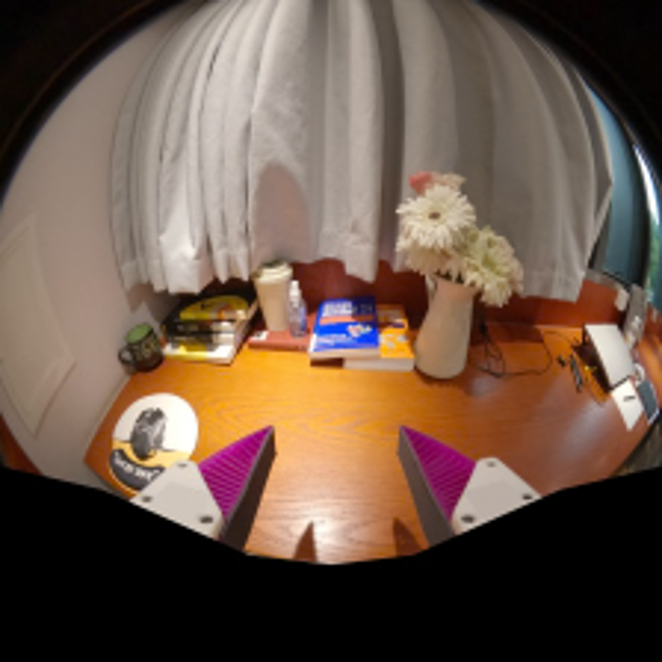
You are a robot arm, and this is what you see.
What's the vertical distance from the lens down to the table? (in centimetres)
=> 39.0 cm.
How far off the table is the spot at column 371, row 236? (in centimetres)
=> 26.9 cm.
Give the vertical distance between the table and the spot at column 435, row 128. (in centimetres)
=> 49.5 cm.
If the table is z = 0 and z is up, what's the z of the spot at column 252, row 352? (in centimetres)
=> 0.0 cm.
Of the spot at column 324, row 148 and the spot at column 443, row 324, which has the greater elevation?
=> The spot at column 324, row 148.
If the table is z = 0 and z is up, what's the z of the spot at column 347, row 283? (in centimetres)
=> 9.9 cm.
